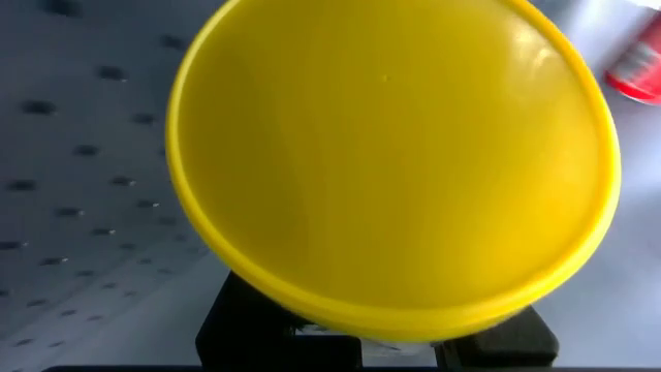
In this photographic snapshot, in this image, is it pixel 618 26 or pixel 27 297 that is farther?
pixel 618 26

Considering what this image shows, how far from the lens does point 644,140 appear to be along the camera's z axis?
0.313m

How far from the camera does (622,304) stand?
0.771 ft

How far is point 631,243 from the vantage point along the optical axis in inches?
10.18

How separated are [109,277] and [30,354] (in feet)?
0.228

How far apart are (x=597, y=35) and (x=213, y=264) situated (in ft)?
1.381

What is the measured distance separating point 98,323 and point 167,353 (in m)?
0.053

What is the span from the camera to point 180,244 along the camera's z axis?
0.766 ft

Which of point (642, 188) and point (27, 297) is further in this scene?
point (642, 188)

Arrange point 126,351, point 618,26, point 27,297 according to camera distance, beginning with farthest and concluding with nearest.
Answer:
point 618,26, point 126,351, point 27,297

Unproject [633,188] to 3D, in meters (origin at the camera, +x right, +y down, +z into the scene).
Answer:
(0.254, -0.003, 0.285)

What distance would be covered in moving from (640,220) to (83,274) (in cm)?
39.5

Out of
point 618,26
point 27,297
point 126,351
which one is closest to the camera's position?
point 27,297

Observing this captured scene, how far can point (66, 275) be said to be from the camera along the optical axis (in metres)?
0.187

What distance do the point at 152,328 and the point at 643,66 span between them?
18.09 inches

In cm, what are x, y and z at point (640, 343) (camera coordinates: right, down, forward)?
(20.1, 9.8, 22.2)

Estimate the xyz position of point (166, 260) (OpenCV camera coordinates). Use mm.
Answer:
(-114, 48, 236)

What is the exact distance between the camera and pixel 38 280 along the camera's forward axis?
17.6 centimetres

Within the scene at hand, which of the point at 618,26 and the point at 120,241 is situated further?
the point at 618,26

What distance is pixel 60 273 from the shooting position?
0.182 metres

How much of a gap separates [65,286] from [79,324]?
50mm

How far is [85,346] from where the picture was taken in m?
0.239

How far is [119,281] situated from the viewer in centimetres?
22.1
